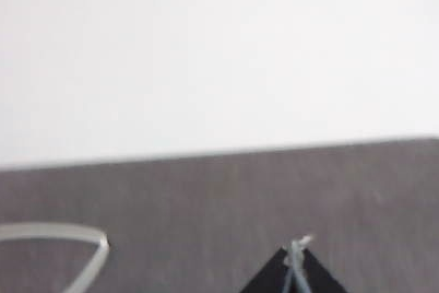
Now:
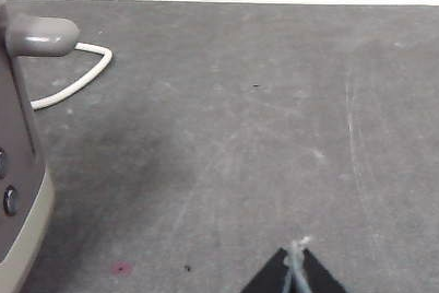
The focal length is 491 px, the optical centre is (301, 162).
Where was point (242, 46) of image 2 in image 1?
[232, 214]
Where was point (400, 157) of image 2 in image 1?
out of view
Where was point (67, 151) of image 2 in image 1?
out of view
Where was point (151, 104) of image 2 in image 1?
out of view
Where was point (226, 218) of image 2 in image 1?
out of view
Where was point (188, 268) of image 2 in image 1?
out of view
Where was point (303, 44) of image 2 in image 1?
[288, 205]
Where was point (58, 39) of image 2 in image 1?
out of view
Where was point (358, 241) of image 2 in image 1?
out of view
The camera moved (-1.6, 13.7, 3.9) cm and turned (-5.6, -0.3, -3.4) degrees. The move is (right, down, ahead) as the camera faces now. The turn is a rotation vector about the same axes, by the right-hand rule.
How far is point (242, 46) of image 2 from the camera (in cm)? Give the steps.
Same point in image 1: (232, 214)
Lens distortion: small
Without the rotation = (232, 214) rotated by (5.6, 0.3, 3.4) degrees = (233, 162)
Disparity in y = 162 - 46 = 116 px
Pixels from centre = 162 - 162 = 0 px
Depth = (focal length * move down - pixels from centre * move ahead) / disparity = (491 * 13.7 - 0 * 3.9) / 116 = (6726.7 - 0) / 116 = 6726.7 / 116 = 58.0 cm
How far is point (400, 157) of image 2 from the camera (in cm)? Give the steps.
Same point in image 1: out of view, so can't triangulate
Depth by eye ~ 40.1 cm
